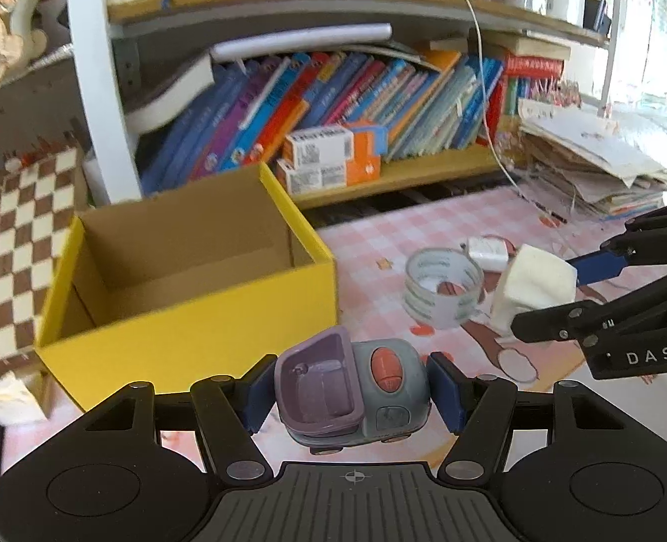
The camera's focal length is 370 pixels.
point (43, 361)-point (306, 42) closer to camera = point (43, 361)
nearer item, point (521, 59) vs point (144, 95) = point (144, 95)
camera range to point (426, 30) = 0.633 metres
true distance point (43, 361) to point (144, 95) = 0.336 metres
measured distance point (346, 214) to point (426, 30) = 0.426 metres
point (353, 113) distance from lens = 0.524 metres
point (346, 214) depth (from camera) = 0.671 metres
